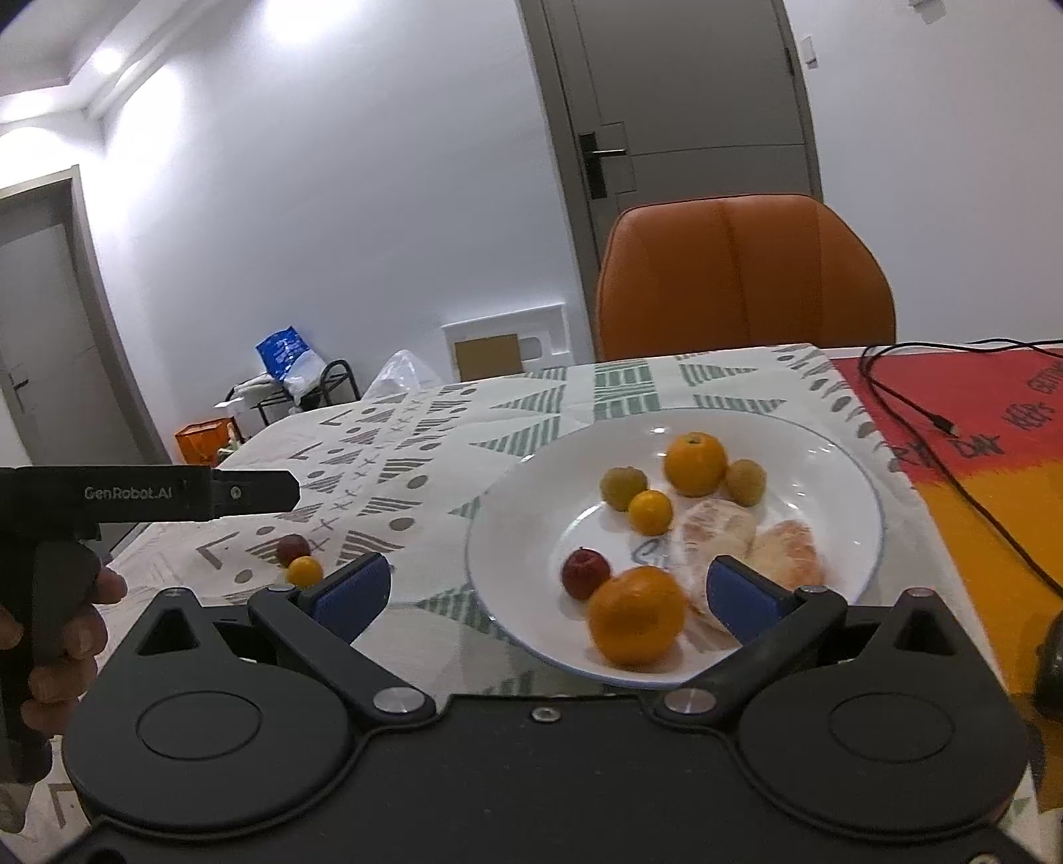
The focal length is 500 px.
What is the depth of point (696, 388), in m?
0.414
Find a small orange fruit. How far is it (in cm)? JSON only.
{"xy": [695, 460], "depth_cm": 27.4}
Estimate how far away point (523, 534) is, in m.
0.265
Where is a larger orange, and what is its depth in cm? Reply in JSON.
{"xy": [636, 613], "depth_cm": 18.2}
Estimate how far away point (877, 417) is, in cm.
33.1
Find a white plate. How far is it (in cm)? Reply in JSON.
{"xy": [544, 508], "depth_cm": 28.5}
